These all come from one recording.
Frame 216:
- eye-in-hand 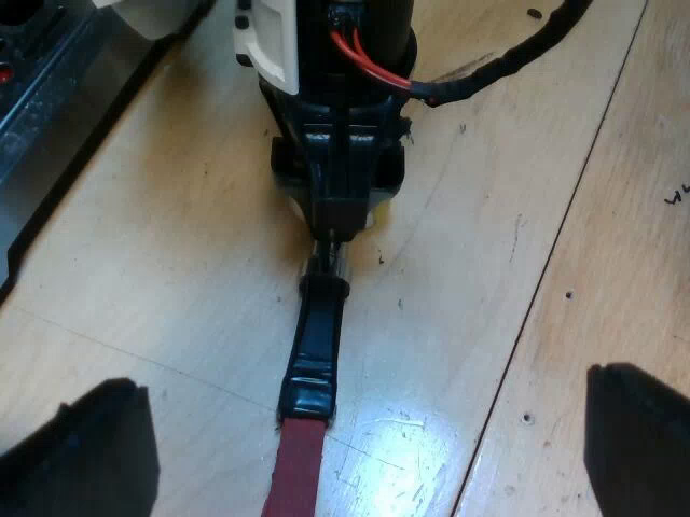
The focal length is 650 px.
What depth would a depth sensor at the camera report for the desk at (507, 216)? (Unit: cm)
Roughly 36.2 cm.
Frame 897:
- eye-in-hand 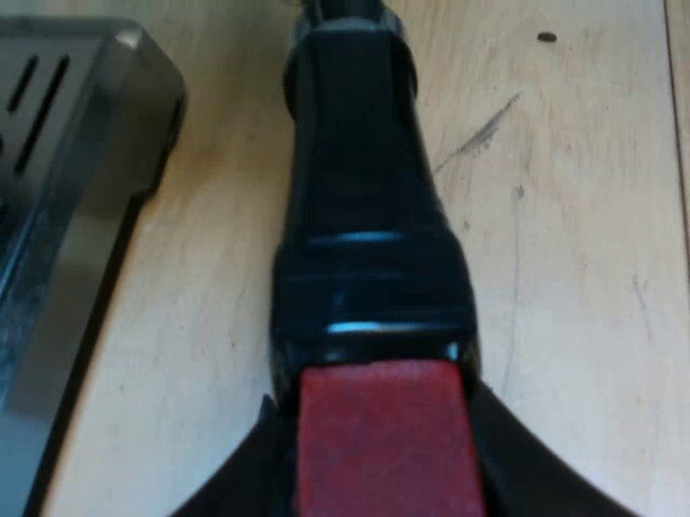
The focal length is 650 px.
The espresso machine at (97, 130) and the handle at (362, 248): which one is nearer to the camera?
The handle.
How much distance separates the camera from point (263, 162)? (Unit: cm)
Roughly 33.6 cm.
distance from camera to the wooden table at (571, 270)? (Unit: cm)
Roughly 28.7 cm.
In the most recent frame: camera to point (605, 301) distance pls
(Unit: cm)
Roughly 27.8 cm.
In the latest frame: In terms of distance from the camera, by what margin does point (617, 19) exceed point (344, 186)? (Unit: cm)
Roughly 25.6 cm.
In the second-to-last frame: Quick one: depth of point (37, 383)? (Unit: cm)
Roughly 32.2 cm.
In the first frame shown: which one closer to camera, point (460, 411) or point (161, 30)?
Point (460, 411).
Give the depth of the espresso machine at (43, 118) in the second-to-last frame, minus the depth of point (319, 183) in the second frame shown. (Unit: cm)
22.0 cm.
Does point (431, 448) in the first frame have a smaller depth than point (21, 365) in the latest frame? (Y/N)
N.
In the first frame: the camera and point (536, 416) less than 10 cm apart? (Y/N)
N.
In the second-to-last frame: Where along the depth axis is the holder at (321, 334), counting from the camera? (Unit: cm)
Roughly 31.8 cm.
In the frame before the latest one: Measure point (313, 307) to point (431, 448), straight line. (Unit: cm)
Roughly 8.8 cm.
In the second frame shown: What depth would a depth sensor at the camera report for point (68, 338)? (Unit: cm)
Roughly 26.2 cm.
